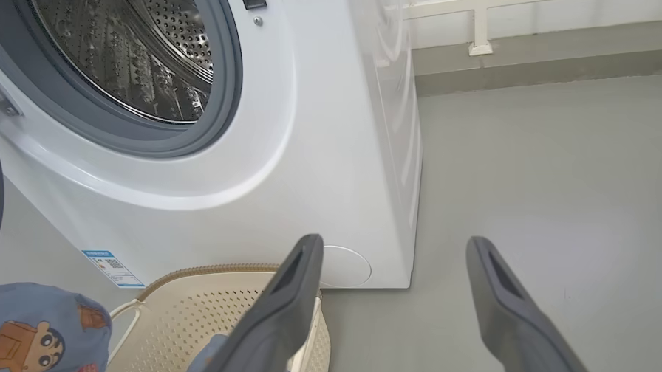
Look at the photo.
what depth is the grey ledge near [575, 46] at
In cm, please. 96.2 centimeters
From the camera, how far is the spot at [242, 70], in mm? 403 millimeters
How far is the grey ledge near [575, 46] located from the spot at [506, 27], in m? 0.216 meters
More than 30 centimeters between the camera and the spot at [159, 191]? yep
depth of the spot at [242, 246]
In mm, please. 573 millimeters
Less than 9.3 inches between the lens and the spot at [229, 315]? nope
